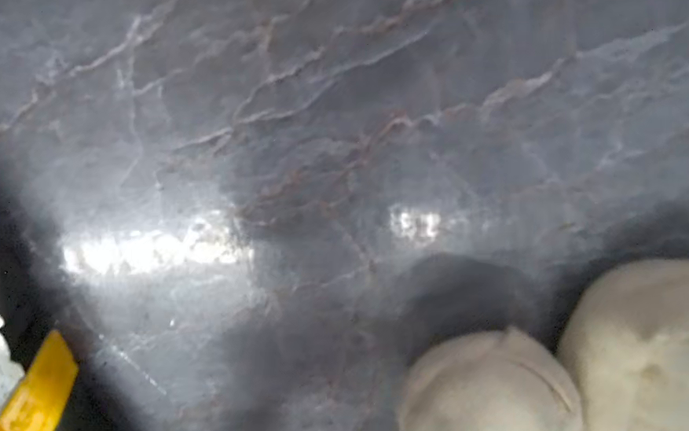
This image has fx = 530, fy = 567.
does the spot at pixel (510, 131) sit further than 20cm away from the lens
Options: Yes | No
No
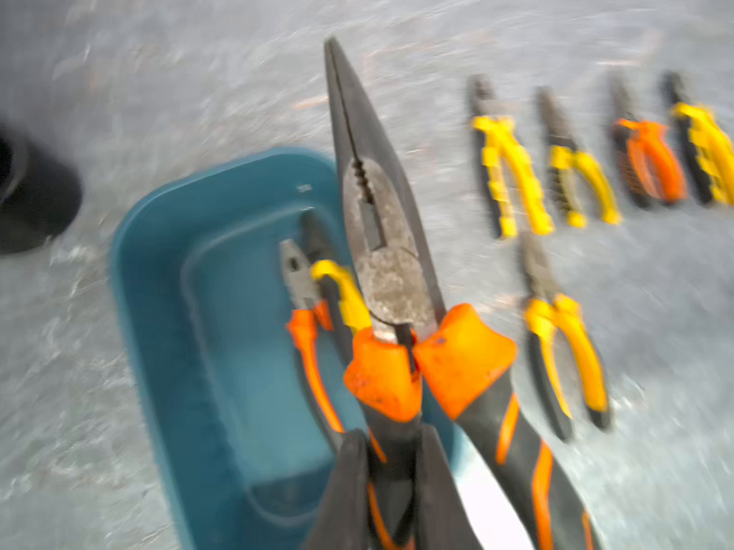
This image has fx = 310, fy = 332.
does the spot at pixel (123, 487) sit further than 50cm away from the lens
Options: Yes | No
No
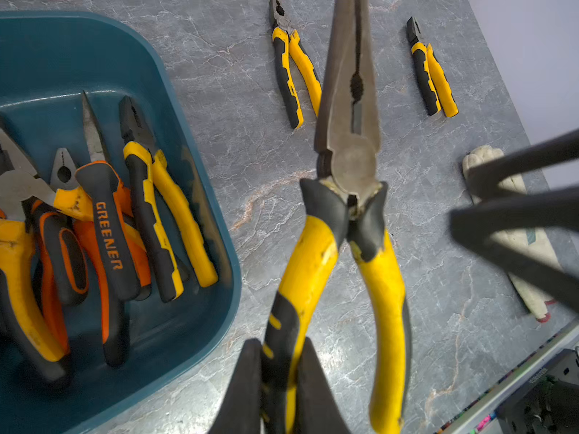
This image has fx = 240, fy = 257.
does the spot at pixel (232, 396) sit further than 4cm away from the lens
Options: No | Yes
Yes
